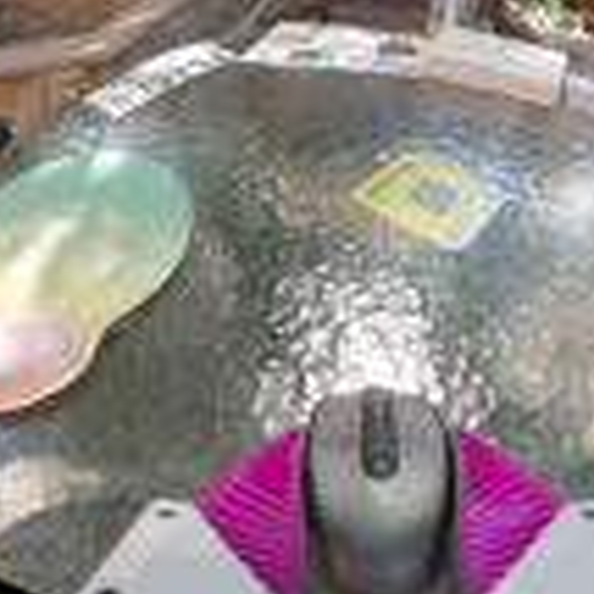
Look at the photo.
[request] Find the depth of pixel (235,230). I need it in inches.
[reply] Approximately 12.5 inches.
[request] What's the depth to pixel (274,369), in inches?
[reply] Approximately 9.7 inches.
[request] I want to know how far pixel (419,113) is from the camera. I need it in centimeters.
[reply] Approximately 41.5 centimeters.
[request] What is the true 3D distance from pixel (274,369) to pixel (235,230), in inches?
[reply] Approximately 4.4 inches.
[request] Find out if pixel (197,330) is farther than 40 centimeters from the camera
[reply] No.
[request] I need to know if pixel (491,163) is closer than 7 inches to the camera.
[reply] No.
